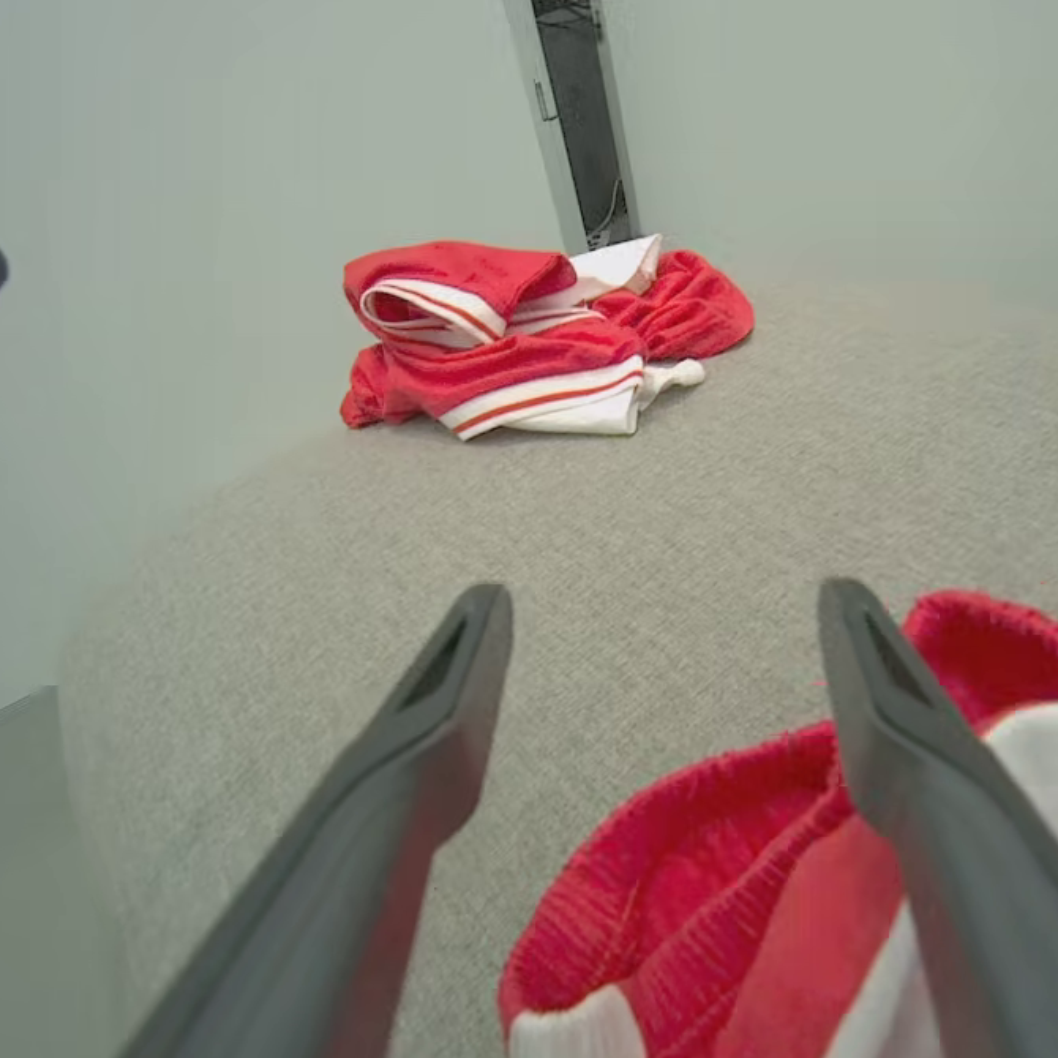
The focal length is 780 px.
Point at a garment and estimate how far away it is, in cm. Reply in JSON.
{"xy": [534, 338], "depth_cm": 37.1}
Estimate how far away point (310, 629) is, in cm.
30.6
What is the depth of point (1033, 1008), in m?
0.06
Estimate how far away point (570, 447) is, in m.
0.36
